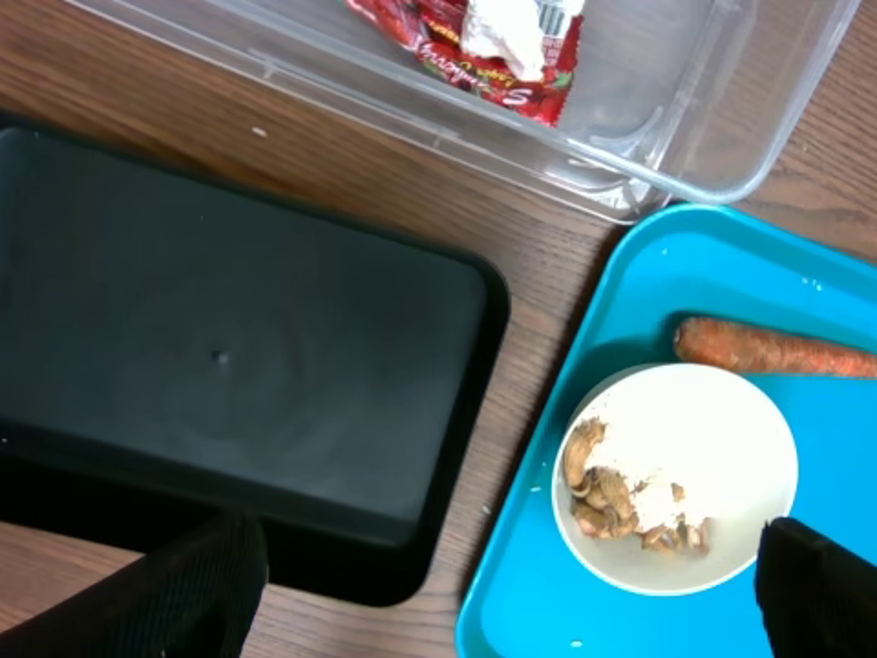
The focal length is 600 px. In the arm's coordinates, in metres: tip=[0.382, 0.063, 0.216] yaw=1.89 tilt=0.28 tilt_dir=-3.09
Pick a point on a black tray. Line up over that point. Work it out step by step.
Black tray: at (229, 350)
Spot straight below the gripper: (480, 317)
Gap right in the image ≈ -0.131 m
Gap up in the image ≈ -0.017 m
Image right, in the arm's axes = (cos(yaw), sin(yaw)) = (cos(1.89), sin(1.89)) = (-0.314, 0.949)
Image up, in the arm's axes = (-sin(yaw), cos(yaw)) = (-0.949, -0.314)
Move = gap right × image right + gap up × image up = -0.131 × (-0.314, 0.949) + (-0.017) × (-0.949, -0.314) = (0.057, -0.119) m
Goal = tip + move = (0.382, 0.063) + (0.057, -0.119) = (0.439, -0.056) m
Distance to move = √(0.057² + (-0.119)²) = 0.132 m
Already lined up (within 0.02 m)? 0.132 ≥ 0.02, so no
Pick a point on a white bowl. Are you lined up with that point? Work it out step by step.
White bowl: at (707, 408)
Spot straight below the gripper: (480, 317)
Gap right in the image ≈ 0.115 m
Gap up in the image ≈ -0.043 m
Image right, in the arm's axes = (cos(yaw), sin(yaw)) = (cos(1.89), sin(1.89)) = (-0.314, 0.949)
Image up, in the arm's axes = (-sin(yaw), cos(yaw)) = (-0.949, -0.314)
Move = gap right × image right + gap up × image up = 0.115 × (-0.314, 0.949) + (-0.043) × (-0.949, -0.314) = (0.005, 0.123) m
Goal = tip + move = (0.382, 0.063) + (0.005, 0.123) = (0.387, 0.186) m
Distance to move = √(0.005² + 0.123²) = 0.123 m
Lined up (within 0.02 m)? 0.123 ≥ 0.02, so no
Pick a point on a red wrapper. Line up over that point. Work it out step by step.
Red wrapper: at (415, 26)
Spot straight below the gripper: (480, 317)
Gap right in the image ≈ -0.028 m
Gap up in the image ≈ 0.130 m
Image right, in the arm's axes = (cos(yaw), sin(yaw)) = (cos(1.89), sin(1.89)) = (-0.314, 0.949)
Image up, in the arm's axes = (-sin(yaw), cos(yaw)) = (-0.949, -0.314)
Move = gap right × image right + gap up × image up = -0.028 × (-0.314, 0.949) + 0.130 × (-0.949, -0.314) = (-0.115, -0.067) m
Goal = tip + move = (0.382, 0.063) + (-0.115, -0.067) = (0.267, -0.004) m
Distance to move = √((-0.115)² + (-0.067)²) = 0.133 m
Already lined up (within 0.02 m)? 0.133 ≥ 0.02, so no
